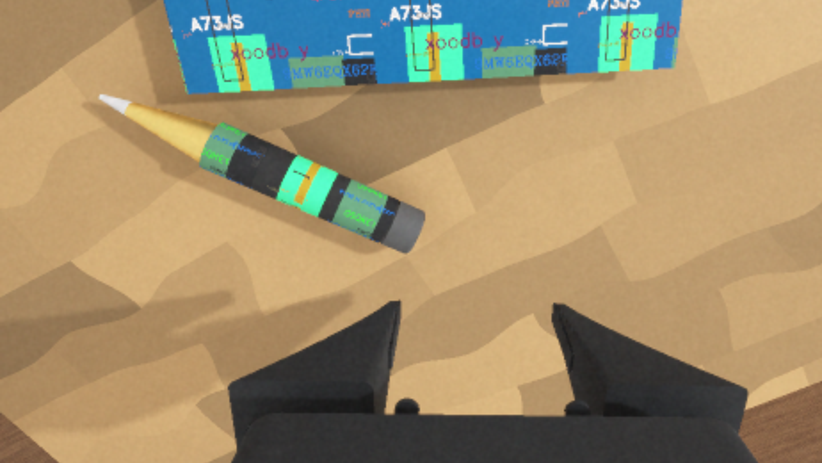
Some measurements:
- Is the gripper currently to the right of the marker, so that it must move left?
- yes
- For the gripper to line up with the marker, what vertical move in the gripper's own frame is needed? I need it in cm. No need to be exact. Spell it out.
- three centimetres up
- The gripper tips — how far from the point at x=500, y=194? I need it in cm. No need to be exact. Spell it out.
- six centimetres
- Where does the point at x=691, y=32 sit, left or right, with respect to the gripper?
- right
